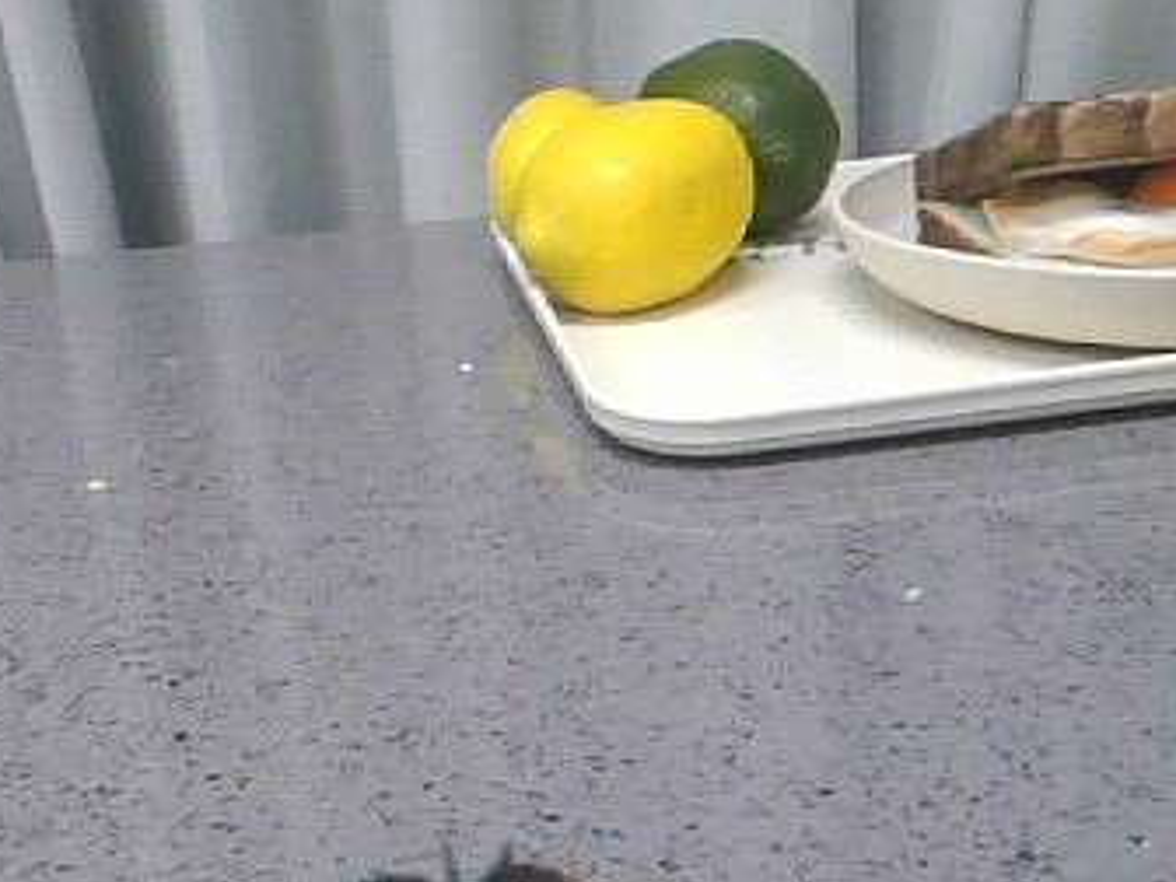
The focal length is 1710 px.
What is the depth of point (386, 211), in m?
0.718
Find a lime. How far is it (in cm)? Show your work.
Pixel: (750, 82)
Edges: (699, 47), (815, 197)
Span in the image = √((815 − 699)² + (197 − 47)²) = 190 px
Actual span ≈ 6.6 cm
Distance = focal length × actual span ÷ span in the image = 1710 × 6.6 ÷ 190 = 59.4 cm
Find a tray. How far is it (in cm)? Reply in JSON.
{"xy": [789, 355], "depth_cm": 48.8}
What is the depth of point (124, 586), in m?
0.385
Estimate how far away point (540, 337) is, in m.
0.532
